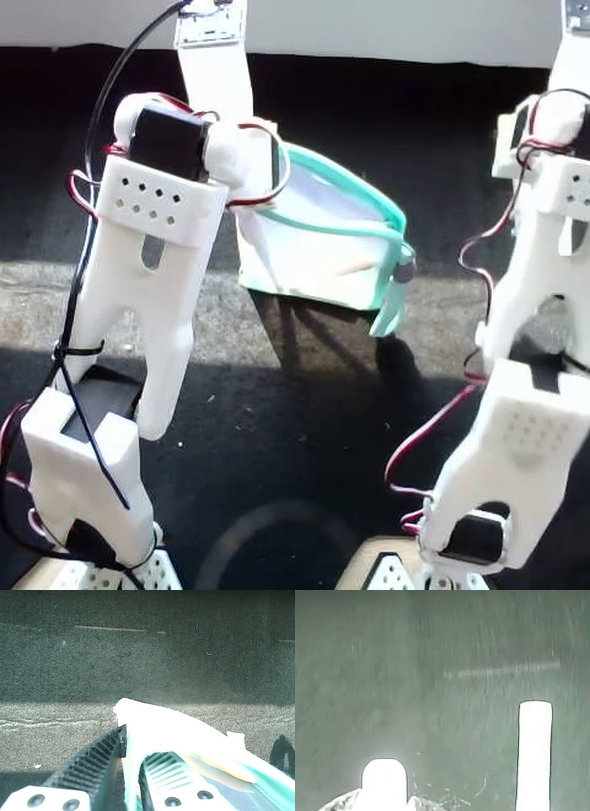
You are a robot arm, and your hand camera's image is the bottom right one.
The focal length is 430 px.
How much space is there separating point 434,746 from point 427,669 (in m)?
0.053

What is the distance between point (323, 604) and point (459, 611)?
3.70 inches

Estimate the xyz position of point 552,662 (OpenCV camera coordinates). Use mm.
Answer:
(75, -26, 307)

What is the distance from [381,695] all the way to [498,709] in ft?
0.263

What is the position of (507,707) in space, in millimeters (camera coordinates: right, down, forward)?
(44, 5, 298)

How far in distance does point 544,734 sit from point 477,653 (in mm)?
71

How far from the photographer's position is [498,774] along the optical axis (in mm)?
289

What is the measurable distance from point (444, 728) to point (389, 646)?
0.224 ft

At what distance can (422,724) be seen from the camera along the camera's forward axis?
29.1 centimetres

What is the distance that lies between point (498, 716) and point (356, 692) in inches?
3.86

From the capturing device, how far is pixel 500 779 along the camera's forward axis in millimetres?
288

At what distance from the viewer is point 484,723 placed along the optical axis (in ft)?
0.968

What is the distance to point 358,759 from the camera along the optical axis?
11.11 inches

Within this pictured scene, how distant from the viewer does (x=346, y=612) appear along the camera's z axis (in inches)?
11.84

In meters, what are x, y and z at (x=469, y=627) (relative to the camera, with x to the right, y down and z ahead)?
(0.018, -0.050, 0.306)

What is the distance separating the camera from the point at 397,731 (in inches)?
11.37

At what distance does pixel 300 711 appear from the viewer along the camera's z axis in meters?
0.285

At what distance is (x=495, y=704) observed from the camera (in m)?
0.298
